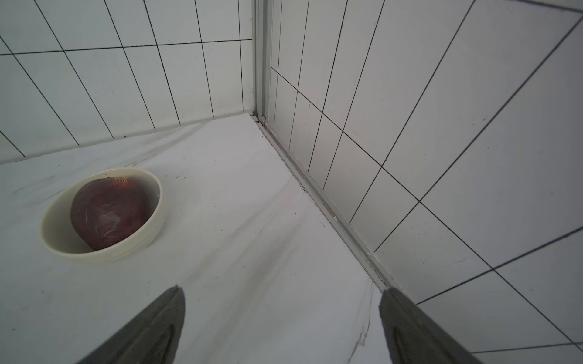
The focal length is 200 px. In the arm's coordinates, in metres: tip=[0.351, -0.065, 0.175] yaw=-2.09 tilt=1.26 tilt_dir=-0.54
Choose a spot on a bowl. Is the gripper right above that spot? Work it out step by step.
Bowl: pixel (61, 240)
Where the gripper would land: (273, 356)
Gap right in the image ~ -0.228 m
Gap up in the image ~ 0.078 m
Image right, in the arm's axes = (cos(yaw), sin(yaw)) = (cos(-2.09), sin(-2.09)) = (-0.496, -0.868)
Image up, in the arm's axes = (-sin(yaw), cos(yaw)) = (0.868, -0.496)
Move = gap right * image right + gap up * image up = -0.228 * (-0.496, -0.868) + 0.078 * (0.868, -0.496) = (0.181, 0.159) m
Target = tip + move = (0.351, -0.065) + (0.181, 0.159) = (0.532, 0.094) m
Length of the move = sqrt(0.181**2 + 0.159**2) = 0.241 m
Lined up (within 0.02 m)? 0.241 >= 0.02, so no
